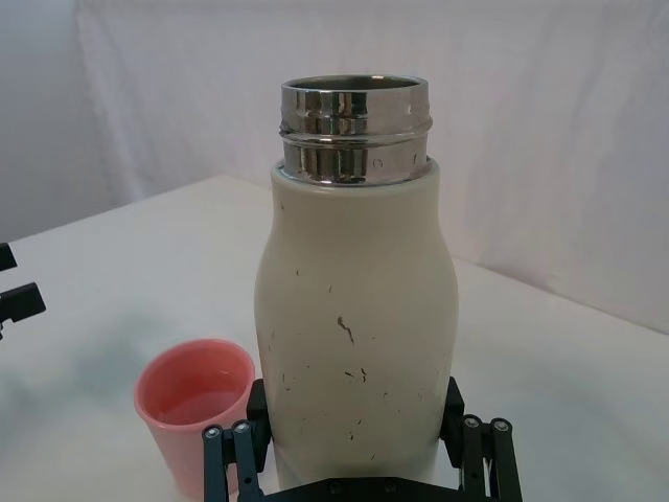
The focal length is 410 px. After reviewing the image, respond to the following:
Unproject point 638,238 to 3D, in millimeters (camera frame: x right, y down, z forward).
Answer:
(278, -17, 378)

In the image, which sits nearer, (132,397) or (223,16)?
(132,397)

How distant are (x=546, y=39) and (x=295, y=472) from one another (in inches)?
15.63

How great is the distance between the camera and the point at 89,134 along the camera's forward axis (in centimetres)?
93.2

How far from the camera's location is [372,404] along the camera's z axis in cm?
12.2

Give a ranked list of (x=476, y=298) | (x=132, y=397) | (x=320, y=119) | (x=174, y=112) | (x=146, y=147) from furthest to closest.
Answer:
(x=146, y=147) > (x=174, y=112) > (x=476, y=298) > (x=132, y=397) > (x=320, y=119)

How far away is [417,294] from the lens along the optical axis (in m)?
0.11

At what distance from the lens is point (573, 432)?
1.004 ft

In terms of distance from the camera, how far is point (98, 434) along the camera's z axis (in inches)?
11.78

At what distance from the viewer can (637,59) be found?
0.33 meters

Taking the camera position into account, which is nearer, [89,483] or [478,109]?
[89,483]

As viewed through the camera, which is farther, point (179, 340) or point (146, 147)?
point (146, 147)

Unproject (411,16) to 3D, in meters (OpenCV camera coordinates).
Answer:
(0.076, -0.252, 0.426)

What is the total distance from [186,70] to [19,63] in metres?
0.39

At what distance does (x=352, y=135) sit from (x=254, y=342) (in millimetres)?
322

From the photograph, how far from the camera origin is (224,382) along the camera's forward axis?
27.6 centimetres

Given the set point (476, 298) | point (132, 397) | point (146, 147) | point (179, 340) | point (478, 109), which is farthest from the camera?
point (146, 147)

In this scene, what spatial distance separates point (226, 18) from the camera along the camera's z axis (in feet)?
1.92

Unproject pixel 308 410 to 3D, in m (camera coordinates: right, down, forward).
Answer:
(-0.009, 0.047, 0.128)

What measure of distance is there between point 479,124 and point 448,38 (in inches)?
3.59

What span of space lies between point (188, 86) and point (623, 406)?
74.4 centimetres

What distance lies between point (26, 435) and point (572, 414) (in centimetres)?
41.1

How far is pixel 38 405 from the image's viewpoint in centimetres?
32.1
